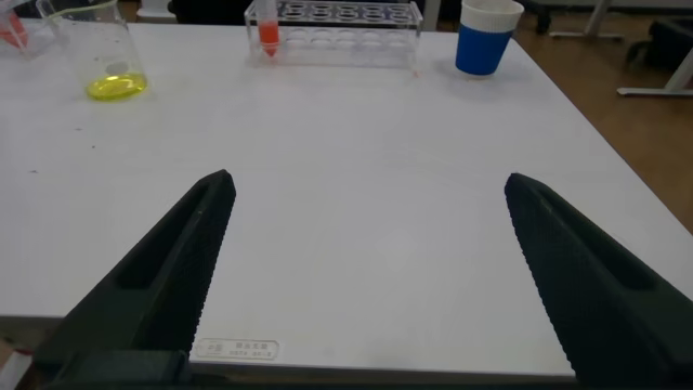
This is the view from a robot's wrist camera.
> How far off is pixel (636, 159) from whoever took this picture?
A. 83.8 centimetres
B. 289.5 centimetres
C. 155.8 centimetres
C. 155.8 centimetres
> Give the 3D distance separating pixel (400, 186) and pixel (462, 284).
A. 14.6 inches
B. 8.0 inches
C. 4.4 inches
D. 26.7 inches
C. 4.4 inches
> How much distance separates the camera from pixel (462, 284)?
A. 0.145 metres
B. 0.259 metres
B. 0.259 metres
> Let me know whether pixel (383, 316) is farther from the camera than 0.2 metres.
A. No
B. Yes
B. Yes
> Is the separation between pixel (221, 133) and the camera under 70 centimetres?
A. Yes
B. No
A. Yes
